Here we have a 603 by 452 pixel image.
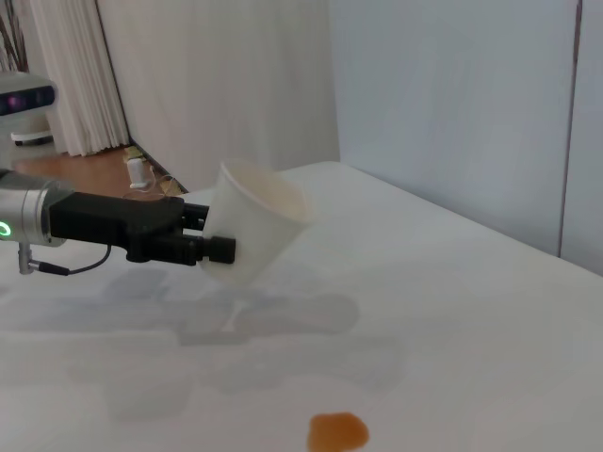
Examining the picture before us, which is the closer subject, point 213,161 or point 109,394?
point 109,394

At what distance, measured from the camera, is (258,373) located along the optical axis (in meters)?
0.432

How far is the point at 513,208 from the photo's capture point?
0.587 metres

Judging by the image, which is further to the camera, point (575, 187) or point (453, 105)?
point (453, 105)

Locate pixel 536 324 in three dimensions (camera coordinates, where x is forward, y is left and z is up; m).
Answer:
(0.454, -0.181, -0.076)

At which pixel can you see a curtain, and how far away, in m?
(72, 81), 3.017 m

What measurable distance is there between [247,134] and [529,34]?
1.109 metres

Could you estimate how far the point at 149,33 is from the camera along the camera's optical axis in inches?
85.06

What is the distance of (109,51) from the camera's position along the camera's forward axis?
117.27 inches

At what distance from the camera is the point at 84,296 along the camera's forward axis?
0.568 m

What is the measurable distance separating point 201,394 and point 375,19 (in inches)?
19.70

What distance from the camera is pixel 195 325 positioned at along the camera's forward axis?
502 mm

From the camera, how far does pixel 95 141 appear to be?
3.172 m

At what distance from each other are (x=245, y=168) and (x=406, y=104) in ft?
1.062

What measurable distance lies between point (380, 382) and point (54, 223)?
0.261 meters

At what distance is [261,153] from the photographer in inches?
59.28

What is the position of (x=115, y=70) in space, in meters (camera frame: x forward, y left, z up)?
(2.970, 0.993, 0.814)

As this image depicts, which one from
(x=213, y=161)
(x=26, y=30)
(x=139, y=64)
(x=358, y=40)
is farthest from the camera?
(x=26, y=30)
